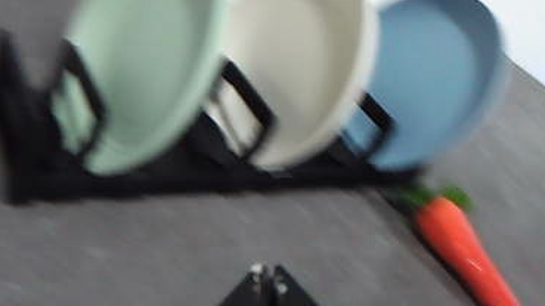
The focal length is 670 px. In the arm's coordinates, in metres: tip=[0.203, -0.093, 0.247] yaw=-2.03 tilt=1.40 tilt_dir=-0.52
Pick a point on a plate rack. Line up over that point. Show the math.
Plate rack: at (185, 169)
Spot straight below the gripper: below the image
Gap right in the image ≈ 0.003 m
Gap up in the image ≈ 0.372 m
Image right, in the arm's axes = (cos(yaw), sin(yaw)) = (cos(-2.03), sin(-2.03)) = (-0.443, -0.896)
Image up, in the arm's axes = (-sin(yaw), cos(yaw)) = (0.896, -0.443)
Move = gap right × image right + gap up × image up = 0.003 × (-0.443, -0.896) + 0.372 × (0.896, -0.443) = (0.332, -0.167) m
Target = tip + move = (0.203, -0.093) + (0.332, -0.167) = (0.535, -0.260) m
Distance to move = √(0.332² + (-0.167)²) = 0.372 m
Lined up already (within 0.02 m)? 0.372 ≥ 0.02, so no
